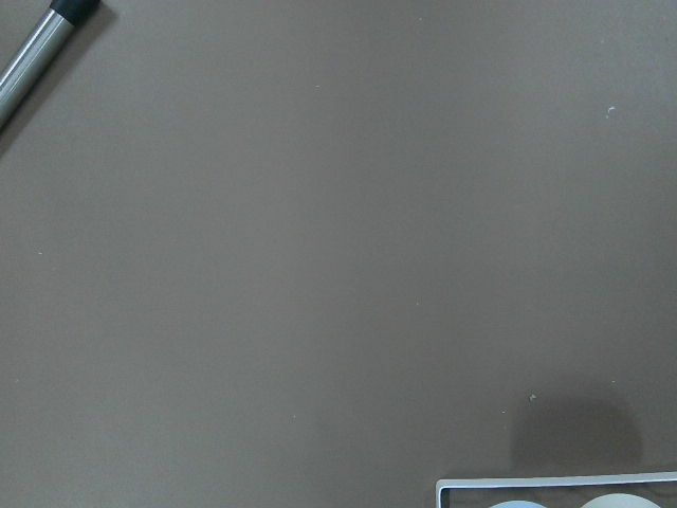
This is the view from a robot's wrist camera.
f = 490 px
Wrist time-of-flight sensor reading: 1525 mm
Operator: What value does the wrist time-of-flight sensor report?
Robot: The wrist time-of-flight sensor reports 1525 mm.
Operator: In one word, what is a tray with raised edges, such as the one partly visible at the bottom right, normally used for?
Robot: Holding
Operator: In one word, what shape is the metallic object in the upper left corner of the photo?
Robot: Cylindrical
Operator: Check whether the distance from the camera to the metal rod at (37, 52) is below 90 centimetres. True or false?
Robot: True
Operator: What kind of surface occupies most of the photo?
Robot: A plain, greyish-brown flat surface
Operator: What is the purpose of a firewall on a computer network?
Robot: Blocking unauthorised network traffic
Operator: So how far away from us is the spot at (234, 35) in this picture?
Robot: Approximately 44.8 centimetres.
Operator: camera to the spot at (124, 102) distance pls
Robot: Depth: 45.0 centimetres.
